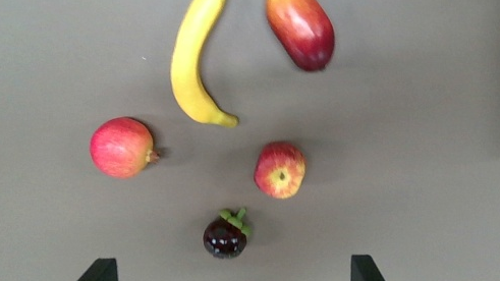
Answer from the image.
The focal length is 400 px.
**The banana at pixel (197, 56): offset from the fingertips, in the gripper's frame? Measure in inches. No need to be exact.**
Left: 3in, then up: 4in, then forward: 13in.

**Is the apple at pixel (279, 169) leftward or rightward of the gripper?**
Right.

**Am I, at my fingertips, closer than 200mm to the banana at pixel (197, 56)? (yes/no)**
No.

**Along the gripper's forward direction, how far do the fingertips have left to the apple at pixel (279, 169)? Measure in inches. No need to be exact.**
13in.

